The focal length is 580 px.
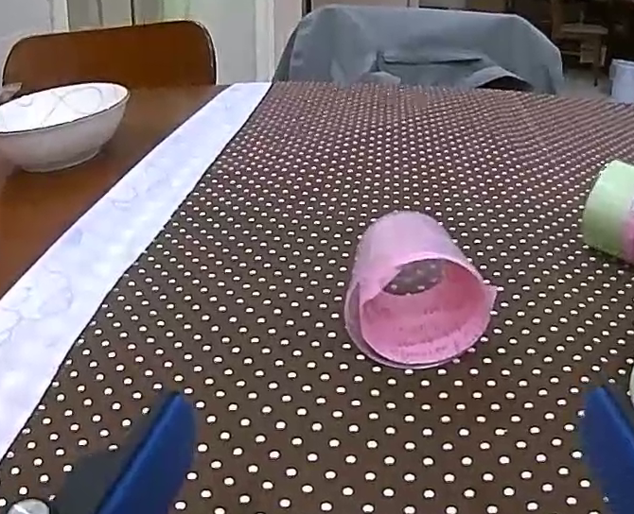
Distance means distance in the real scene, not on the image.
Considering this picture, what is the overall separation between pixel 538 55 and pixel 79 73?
0.831m

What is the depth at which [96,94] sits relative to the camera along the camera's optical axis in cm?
62.4

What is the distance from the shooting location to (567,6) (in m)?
4.096

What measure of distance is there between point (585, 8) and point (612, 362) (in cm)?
480.1

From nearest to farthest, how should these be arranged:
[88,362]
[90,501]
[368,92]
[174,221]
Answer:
[90,501] < [88,362] < [174,221] < [368,92]

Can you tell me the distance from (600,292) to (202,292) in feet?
0.824

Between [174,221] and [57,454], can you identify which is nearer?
[57,454]

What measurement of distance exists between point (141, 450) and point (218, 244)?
316 mm

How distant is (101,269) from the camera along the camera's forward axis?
14.91 inches

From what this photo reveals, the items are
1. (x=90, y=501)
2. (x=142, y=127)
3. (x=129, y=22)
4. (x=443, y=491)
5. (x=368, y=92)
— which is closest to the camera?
(x=90, y=501)

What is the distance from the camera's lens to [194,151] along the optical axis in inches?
22.45

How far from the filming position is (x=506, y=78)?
0.944 metres

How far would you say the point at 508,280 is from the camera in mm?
354

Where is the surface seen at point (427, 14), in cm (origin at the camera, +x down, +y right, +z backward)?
(-44.6, 19.5, -99.2)

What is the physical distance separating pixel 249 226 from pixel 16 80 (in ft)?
2.720

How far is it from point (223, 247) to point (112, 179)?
185 millimetres

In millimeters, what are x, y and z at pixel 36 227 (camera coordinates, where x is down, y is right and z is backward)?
(-23, -231, -438)

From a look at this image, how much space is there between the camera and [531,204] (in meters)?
0.448

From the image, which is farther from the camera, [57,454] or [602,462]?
[57,454]

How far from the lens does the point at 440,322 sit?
0.956ft

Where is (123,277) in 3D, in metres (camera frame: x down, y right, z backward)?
(0.014, -0.128, -0.370)

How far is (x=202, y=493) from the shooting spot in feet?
0.735

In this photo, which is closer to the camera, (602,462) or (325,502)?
(602,462)
